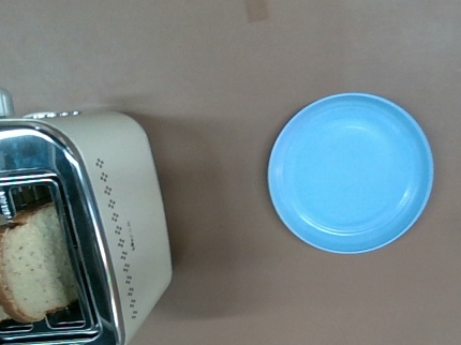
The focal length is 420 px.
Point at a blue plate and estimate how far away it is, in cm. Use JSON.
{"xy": [352, 168], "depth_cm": 51.8}
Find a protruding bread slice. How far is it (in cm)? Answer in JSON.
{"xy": [30, 267], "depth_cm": 36.4}
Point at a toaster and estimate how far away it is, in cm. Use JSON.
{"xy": [85, 163], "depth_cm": 36.1}
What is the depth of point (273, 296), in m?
0.580
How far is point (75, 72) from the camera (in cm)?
50.2
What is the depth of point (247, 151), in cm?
52.4
